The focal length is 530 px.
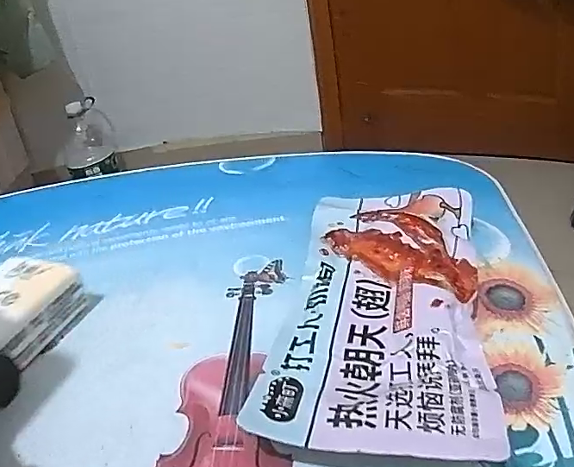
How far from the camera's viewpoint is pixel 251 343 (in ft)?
0.592

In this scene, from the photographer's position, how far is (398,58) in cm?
144.8

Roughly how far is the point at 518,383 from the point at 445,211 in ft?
0.312

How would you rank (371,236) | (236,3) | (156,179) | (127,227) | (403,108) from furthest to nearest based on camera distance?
(403,108) → (236,3) → (156,179) → (127,227) → (371,236)

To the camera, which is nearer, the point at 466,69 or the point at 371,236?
the point at 371,236

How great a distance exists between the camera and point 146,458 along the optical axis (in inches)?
5.50

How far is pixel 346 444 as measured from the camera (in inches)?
4.87

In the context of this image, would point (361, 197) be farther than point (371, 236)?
Yes

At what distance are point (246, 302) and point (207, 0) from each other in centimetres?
141.0

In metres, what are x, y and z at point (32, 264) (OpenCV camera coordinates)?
(-0.107, 0.009, 0.205)

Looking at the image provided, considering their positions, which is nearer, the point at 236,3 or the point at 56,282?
the point at 56,282

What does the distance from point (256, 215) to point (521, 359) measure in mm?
144

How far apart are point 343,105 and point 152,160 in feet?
2.017

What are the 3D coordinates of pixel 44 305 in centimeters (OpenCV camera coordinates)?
(-9.1, 2.4, 18.4)

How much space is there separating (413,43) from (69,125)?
3.550 feet

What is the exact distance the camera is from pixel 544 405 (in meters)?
0.145

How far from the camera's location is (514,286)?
197 mm

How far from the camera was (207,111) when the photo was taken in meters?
1.599

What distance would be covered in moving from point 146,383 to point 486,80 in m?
1.521

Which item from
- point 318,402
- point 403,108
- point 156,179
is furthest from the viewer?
point 403,108

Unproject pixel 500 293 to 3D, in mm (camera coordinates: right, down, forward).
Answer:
(83, 19, 193)

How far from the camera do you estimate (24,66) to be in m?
1.278

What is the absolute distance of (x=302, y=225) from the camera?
0.247 meters
